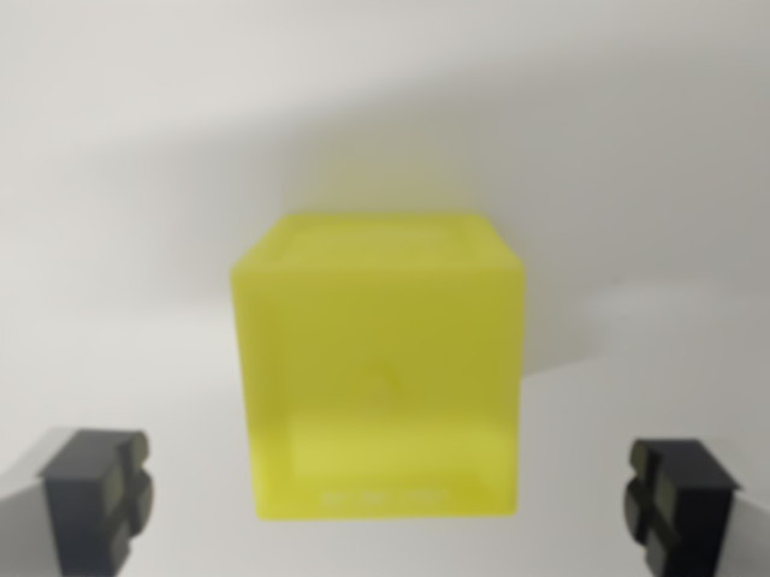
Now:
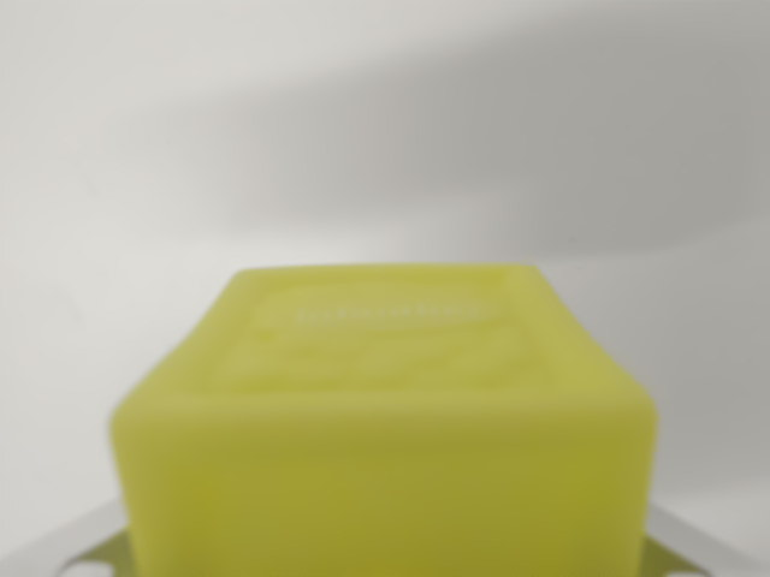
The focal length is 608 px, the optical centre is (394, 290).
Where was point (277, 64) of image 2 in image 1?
[223, 44]
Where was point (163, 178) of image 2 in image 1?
[71, 197]
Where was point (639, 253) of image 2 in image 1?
[706, 301]
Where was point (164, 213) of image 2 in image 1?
[74, 244]
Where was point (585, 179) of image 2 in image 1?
[638, 204]
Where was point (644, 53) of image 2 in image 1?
[724, 35]
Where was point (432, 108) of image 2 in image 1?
[435, 107]
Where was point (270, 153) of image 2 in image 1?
[215, 165]
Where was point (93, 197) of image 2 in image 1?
out of view
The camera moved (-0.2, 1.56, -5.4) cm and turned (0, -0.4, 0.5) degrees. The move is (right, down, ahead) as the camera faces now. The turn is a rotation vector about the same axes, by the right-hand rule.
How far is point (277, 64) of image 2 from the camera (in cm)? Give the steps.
In image 1: (223, 44)
Lens distortion: small
Corrected for the turn = (223, 44) rotated by (0, 0.4, -0.5) degrees = (225, 46)
Shift in x = 225 - 277 = -52 px
Pixels from centre = 225 - 394 = -169 px
Depth = (focal length * move right - pixels from centre * move ahead) / shift = (608 * (-0.2) - (-169) * (-5.4)) / (-52) = (-121.6 - 912.6) / (-52) = -1034.2 / (-52) = 19.9 cm
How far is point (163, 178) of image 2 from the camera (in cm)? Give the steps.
In image 1: (71, 197)
Lens distortion: small
Corrected for the turn = (71, 197) rotated by (0, 0.4, -0.5) degrees = (76, 200)
Shift in x = 76 - 163 = -87 px
Pixels from centre = 76 - 394 = -318 px
Depth = (focal length * move right - pixels from centre * move ahead) / shift = (608 * (-0.2) - (-318) * (-5.4)) / (-87) = (-121.6 - 1717.2) / (-87) = -1838.8 / (-87) = 21.1 cm
